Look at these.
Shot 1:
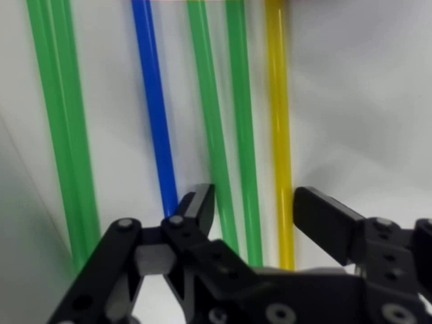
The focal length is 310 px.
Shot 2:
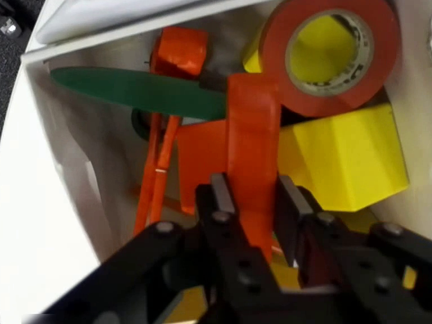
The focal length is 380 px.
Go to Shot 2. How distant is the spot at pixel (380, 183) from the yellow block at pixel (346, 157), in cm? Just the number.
2.8
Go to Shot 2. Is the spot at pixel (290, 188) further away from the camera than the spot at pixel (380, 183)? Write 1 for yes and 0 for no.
0
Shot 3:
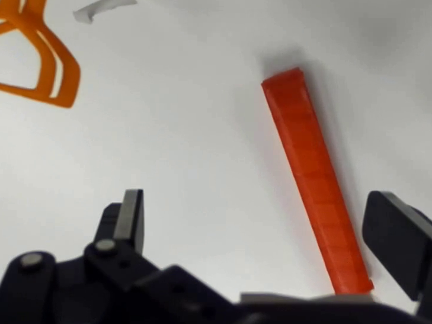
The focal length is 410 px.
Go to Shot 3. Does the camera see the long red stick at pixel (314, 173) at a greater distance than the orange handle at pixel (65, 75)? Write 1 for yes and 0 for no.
1
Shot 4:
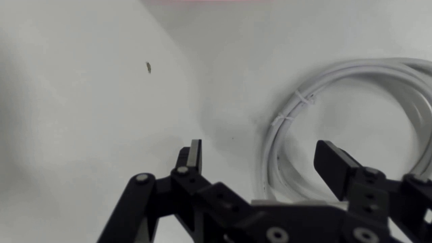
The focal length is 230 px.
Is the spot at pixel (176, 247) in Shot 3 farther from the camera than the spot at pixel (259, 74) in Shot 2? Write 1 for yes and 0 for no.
1
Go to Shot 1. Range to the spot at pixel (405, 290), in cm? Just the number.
8.2
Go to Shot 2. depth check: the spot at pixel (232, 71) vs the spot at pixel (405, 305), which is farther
spot at pixel (232, 71)
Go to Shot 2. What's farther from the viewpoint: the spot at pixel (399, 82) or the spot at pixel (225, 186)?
spot at pixel (399, 82)
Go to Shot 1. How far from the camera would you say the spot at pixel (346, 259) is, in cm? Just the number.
13.3
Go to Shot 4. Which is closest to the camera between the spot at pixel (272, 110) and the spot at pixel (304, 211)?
spot at pixel (304, 211)
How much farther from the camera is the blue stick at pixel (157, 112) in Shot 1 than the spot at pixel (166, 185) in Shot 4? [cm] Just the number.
3.4
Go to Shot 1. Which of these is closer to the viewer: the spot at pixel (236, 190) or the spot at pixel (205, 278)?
spot at pixel (205, 278)
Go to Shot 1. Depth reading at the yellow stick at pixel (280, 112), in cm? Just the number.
15.1
